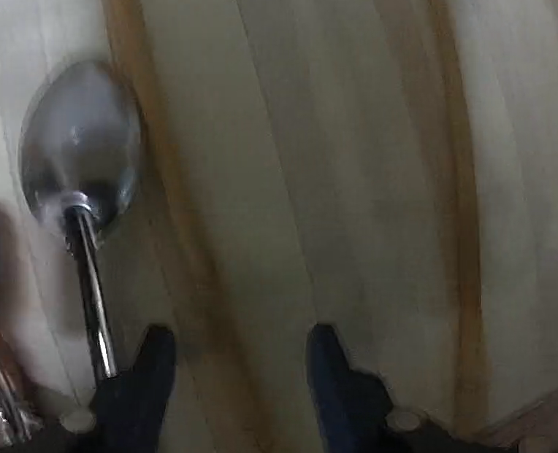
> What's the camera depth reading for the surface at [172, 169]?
0.123 m.
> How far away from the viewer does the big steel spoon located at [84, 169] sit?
0.107 m.
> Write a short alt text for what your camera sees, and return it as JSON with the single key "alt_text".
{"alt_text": "A shiny metal spoon on a pale wooden surface with brown stripes, with dark gripper fingers at the bottom edge"}
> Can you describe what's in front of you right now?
I see a metal spoon lying on a light, striped wooden surface, with my two dark gripper fingers at the bottom and part of another shiny object in the lower left corner.
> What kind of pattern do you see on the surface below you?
It has a wood-like pattern of pale bands with darker brown stripes running through them.
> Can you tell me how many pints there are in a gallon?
Eight pints
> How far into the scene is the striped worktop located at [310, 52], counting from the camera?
0.129 m.
